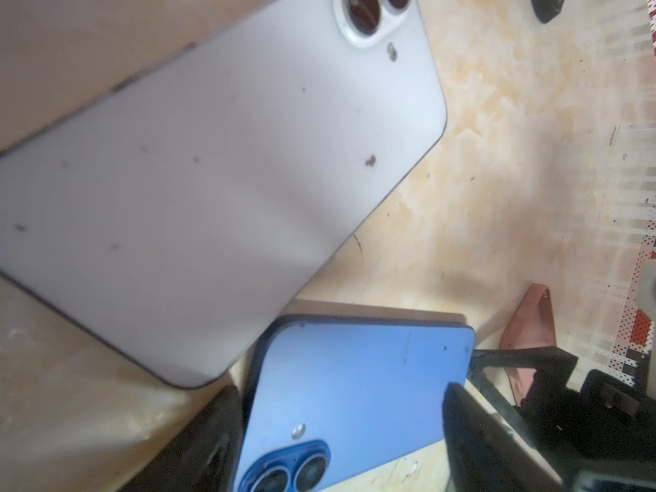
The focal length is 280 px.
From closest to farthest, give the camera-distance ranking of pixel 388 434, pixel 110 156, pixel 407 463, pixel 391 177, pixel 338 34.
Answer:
pixel 110 156 → pixel 338 34 → pixel 391 177 → pixel 388 434 → pixel 407 463

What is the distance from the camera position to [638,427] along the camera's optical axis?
14.6 cm

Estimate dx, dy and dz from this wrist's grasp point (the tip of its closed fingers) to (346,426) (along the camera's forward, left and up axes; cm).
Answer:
(3.0, -0.4, -2.5)

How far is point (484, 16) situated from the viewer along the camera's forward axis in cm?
14.0

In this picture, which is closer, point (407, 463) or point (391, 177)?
point (391, 177)

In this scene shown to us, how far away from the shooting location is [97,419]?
0.260 feet

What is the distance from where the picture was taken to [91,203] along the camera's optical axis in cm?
6.5

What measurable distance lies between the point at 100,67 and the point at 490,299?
0.743 ft

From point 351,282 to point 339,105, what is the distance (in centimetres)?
6.6

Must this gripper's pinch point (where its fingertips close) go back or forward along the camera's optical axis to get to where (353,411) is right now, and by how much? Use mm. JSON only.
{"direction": "forward", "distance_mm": 30}

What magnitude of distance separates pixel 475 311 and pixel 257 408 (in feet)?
0.505

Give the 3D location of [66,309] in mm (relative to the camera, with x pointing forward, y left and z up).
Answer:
(67, 60, -14)

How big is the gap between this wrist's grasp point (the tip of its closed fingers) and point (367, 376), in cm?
3.5

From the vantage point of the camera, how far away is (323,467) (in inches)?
4.64

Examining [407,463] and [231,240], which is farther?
[407,463]

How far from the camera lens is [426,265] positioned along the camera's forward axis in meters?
0.148

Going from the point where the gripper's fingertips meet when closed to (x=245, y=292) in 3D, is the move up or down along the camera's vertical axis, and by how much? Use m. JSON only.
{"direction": "up", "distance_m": 0.037}

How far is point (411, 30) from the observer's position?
10.6cm

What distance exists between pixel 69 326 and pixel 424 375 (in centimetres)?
15.1

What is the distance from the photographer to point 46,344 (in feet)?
0.233

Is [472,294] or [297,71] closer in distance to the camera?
[297,71]

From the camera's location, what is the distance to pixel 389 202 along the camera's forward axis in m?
0.125

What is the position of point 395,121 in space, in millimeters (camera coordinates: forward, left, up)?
(110, -28, 47)

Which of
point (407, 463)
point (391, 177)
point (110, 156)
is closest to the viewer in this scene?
point (110, 156)

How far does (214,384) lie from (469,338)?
151 millimetres

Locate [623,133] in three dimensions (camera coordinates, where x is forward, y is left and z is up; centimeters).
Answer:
(32.3, -36.9, 13.2)

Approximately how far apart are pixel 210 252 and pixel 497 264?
0.190 meters
